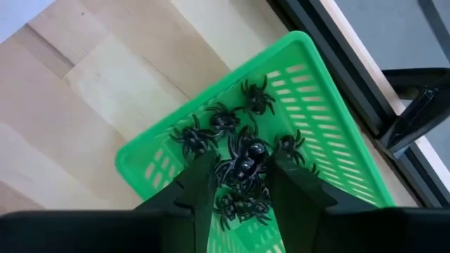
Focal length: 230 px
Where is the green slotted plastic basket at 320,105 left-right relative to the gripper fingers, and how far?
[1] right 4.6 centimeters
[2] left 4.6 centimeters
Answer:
1
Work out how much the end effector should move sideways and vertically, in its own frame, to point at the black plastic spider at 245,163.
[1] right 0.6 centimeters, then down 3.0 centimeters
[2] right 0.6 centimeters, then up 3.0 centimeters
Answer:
1
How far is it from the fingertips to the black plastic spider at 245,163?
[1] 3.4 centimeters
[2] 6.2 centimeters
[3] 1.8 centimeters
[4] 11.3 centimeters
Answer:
2
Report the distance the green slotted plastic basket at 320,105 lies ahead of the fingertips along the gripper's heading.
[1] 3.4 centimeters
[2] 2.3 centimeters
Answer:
1
